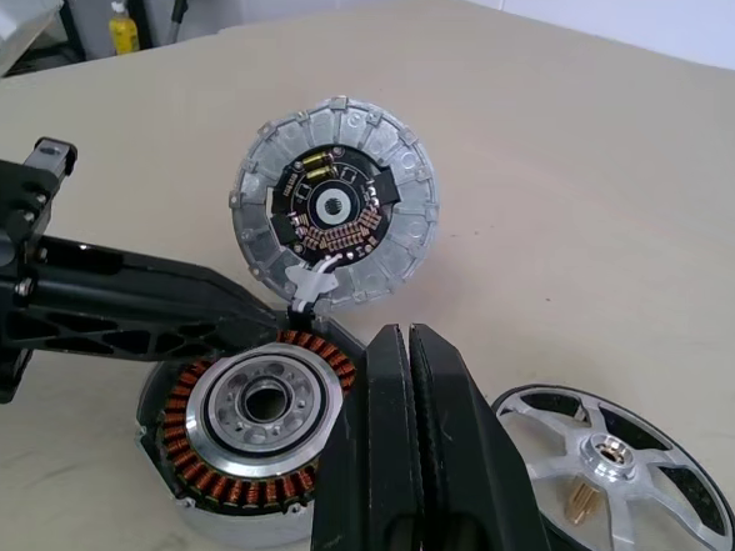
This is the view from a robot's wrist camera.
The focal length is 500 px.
quick check: the motor housing near (256, 450) or point (579, 263) closer to cam? Reply in plain English.
=> Depth-wise, of the motor housing near (256, 450) and point (579, 263), the nearer is the motor housing near (256, 450).
What's the depth of point (681, 46) in this frame? Reply in plain English.
=> The picture puts point (681, 46) at a depth of 55.7 centimeters.
Measure the straight-line distance from point (684, 421) to point (526, 225). Reply in plain English.
=> Measured point to point, point (684, 421) and point (526, 225) are 14.1 centimeters apart.
